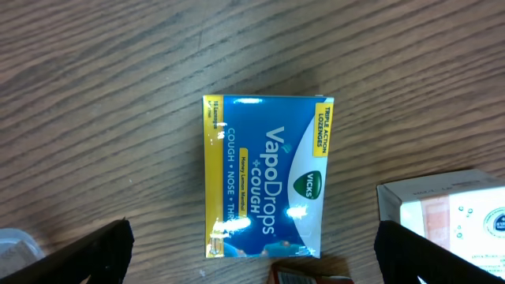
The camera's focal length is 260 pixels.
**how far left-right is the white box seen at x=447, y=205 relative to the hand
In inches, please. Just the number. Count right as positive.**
5.1

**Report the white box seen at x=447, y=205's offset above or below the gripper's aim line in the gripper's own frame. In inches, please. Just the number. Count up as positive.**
-1.4

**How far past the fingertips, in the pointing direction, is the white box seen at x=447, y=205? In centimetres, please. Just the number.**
6.3

